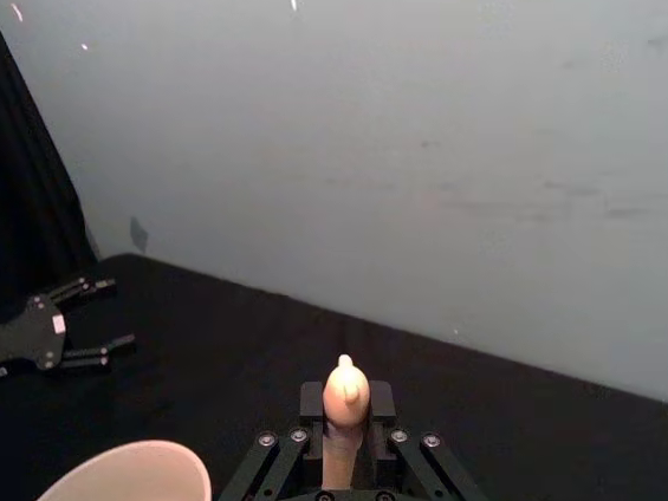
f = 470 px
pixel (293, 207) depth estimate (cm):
57.0
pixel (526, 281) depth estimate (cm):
42.5
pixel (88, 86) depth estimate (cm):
73.8
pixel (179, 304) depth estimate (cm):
68.1
